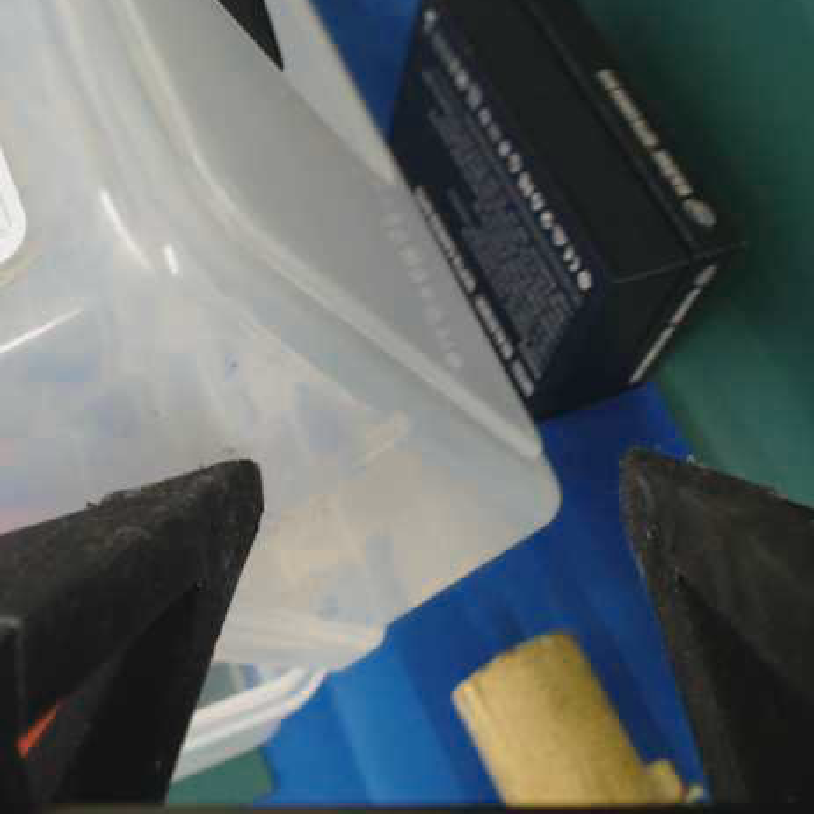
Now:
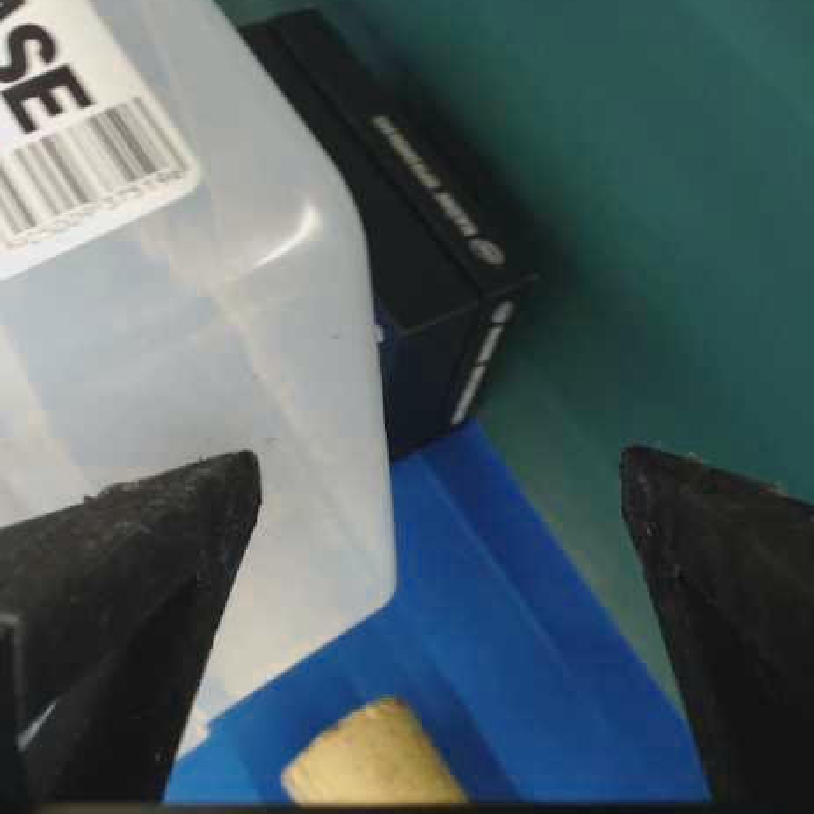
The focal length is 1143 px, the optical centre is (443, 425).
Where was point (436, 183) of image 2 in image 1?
[655, 141]
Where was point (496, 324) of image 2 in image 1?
[697, 286]
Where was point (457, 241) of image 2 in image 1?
[672, 199]
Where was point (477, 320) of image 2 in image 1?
[681, 280]
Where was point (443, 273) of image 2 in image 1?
[657, 229]
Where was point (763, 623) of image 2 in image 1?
on the gripper
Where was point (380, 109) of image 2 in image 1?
[605, 65]
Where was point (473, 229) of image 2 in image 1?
[688, 189]
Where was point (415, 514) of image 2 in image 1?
[587, 465]
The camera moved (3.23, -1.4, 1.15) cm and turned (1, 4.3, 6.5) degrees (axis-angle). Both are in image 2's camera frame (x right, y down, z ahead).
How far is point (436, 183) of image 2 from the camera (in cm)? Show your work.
Match in image 1: (655, 141)
Lens distortion: small
Corrected for the turn = (655, 141) rotated by (-1, -4.3, -6.5) degrees = (535, 148)
Parallax in x = 535 − 436 = 99 px
Pixels from centre = 535 − 443 = 92 px
Depth = (focal length × move right − pixels from centre × move ahead) / parallax = (1143 × 3.23 − 92 × 1.15) / 99 = (3691.89 − 105.8) / 99 = 3586.09 / 99 = 36.2 cm
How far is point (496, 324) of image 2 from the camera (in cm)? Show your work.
Match in image 1: (697, 286)
Lens distortion: small
Corrected for the turn = (697, 286) rotated by (-1, -4.3, -6.5) degrees = (592, 285)
Parallax in x = 592 − 496 = 96 px
Pixels from centre = 592 − 443 = 149 px
Depth = (focal length × move right − pixels from centre × move ahead) / parallax = (1143 × 3.23 − 149 × 1.15) / 96 = (3691.89 − 171.35) / 96 = 3520.54 / 96 = 36.7 cm
